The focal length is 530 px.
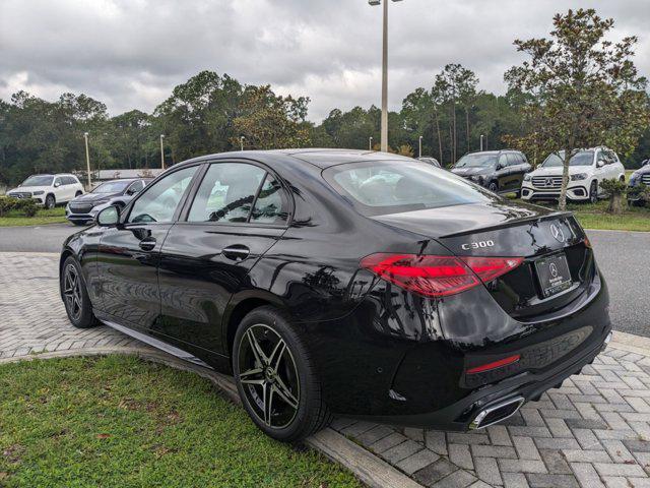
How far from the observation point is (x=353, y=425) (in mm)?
3129

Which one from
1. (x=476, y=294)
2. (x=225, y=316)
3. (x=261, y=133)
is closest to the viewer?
(x=476, y=294)

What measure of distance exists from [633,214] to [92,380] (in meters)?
14.5

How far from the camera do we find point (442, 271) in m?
2.31

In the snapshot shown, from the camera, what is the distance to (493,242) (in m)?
2.44

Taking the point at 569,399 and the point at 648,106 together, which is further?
the point at 648,106

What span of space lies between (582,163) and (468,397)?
16.0 m

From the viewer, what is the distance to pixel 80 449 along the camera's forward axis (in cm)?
291

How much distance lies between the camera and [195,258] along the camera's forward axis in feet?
10.9

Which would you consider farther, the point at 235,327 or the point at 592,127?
the point at 592,127

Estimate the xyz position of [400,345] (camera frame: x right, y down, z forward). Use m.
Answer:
(0.33, 0.44, 2.32)

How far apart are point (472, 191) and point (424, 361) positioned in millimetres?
1496

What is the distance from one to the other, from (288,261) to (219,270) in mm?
564

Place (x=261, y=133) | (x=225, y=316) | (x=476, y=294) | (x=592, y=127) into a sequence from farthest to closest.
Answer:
(x=261, y=133) > (x=592, y=127) > (x=225, y=316) > (x=476, y=294)

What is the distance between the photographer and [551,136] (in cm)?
1433

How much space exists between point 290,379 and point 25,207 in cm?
2223

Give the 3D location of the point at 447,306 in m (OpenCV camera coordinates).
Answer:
(0.52, 0.27, 2.28)

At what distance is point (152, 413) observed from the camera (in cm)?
332

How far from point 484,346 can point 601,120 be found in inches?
540

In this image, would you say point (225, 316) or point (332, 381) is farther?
point (225, 316)

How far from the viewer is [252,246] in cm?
298

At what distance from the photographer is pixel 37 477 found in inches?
105

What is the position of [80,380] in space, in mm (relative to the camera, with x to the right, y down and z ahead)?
(-1750, 979, 3832)
